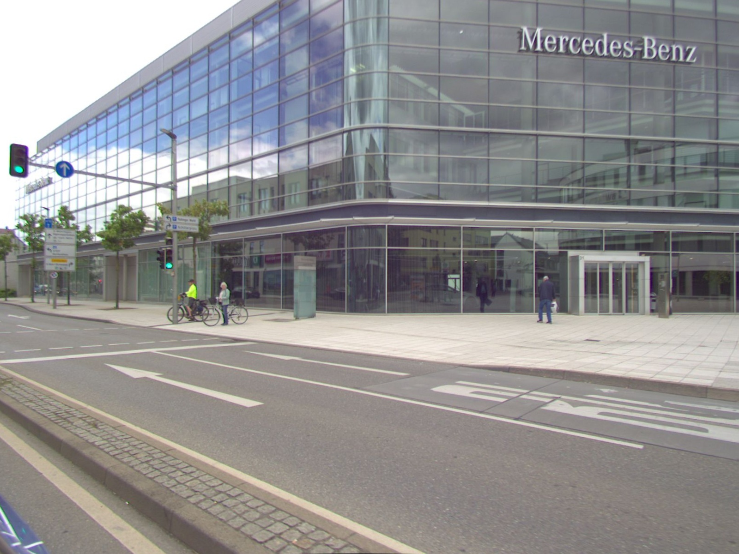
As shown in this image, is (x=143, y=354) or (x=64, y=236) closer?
(x=143, y=354)

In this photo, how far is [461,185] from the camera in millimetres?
21528

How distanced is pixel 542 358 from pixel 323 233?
1672 cm

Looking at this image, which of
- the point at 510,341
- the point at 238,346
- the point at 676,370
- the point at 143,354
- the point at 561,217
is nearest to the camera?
the point at 676,370

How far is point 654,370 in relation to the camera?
323 inches

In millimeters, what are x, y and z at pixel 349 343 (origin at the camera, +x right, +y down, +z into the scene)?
(-567, 1823, 13024)

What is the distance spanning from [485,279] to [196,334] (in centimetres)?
1555

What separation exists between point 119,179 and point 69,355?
31.3 feet

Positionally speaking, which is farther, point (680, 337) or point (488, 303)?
point (488, 303)

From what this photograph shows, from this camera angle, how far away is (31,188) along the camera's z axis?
5468cm

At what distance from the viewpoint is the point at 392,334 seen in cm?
1530

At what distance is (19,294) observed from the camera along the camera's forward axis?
5971 centimetres

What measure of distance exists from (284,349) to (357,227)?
10833mm

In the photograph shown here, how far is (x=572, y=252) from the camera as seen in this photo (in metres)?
22.5

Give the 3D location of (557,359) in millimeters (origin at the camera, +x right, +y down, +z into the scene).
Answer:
(3908, 1668, 9668)

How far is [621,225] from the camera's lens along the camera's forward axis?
21.5m

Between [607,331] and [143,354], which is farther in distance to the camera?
[607,331]

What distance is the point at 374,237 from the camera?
21493 mm

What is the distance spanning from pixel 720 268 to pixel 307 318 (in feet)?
147

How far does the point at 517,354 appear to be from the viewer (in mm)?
10856

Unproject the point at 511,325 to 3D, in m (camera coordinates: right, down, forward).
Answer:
(5.51, 1.83, 18.06)

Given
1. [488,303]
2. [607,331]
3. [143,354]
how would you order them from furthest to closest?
[488,303] → [607,331] → [143,354]

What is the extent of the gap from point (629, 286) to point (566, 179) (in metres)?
40.7
